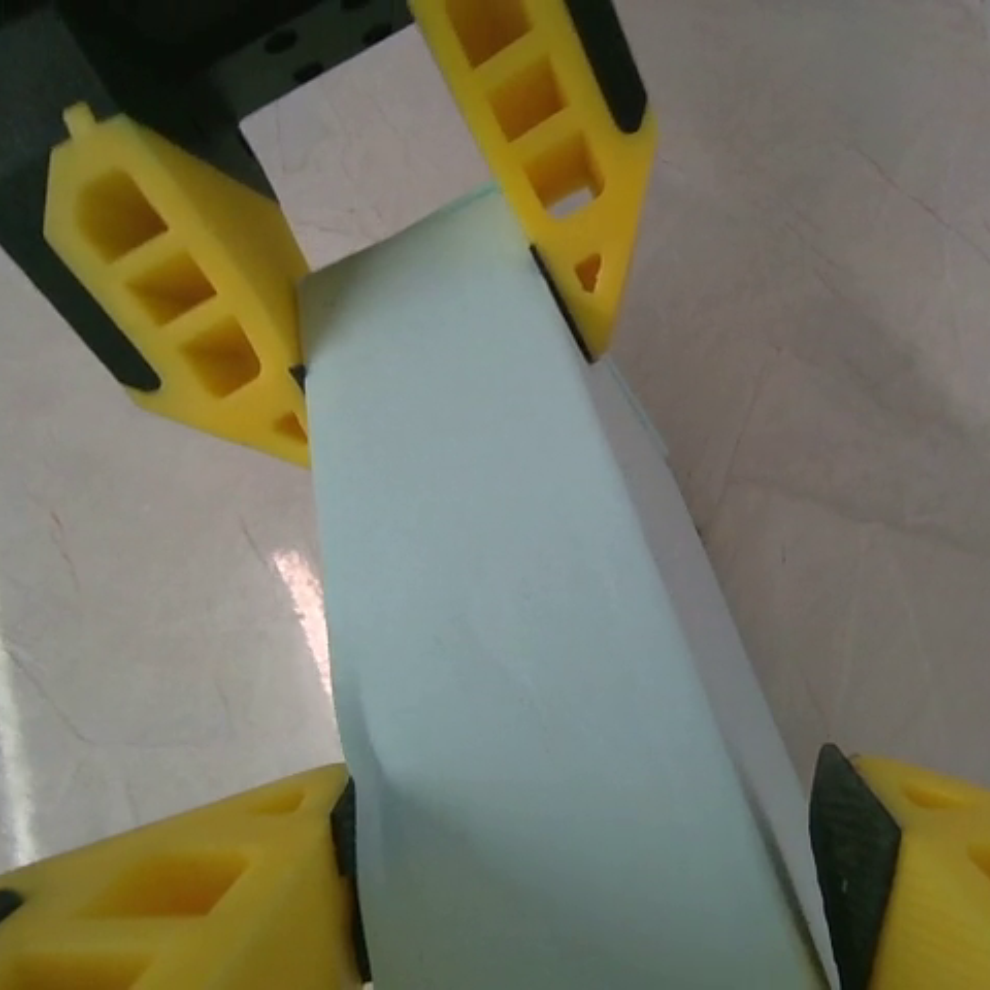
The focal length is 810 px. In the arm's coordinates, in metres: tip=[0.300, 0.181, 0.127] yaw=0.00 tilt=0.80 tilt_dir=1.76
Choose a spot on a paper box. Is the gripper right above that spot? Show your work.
Paper box: at (504, 661)
Spot straight below the gripper: (607, 803)
Error right in the picture ≈ -0.010 m
Error up in the picture ≈ 0.016 m
Picture right, in the arm's axes = (cos(yaw), sin(yaw)) = (cos(0.00), sin(0.00)) = (1.000, 0.000)
Picture up, in the arm's axes = (-sin(yaw), cos(yaw)) = (0.000, 1.000)
Move = error right × picture right + error up × picture up = -0.010 × (1.000, 0.000) + 0.016 × (0.000, 1.000) = (-0.010, 0.016) m
Target = tip + move = (0.300, 0.181) + (-0.010, 0.016) = (0.290, 0.197) m
Distance to move = √((-0.010)² + 0.016²) = 0.019 m
Lined up (within 0.02 m)? 0.019 < 0.02, so yes
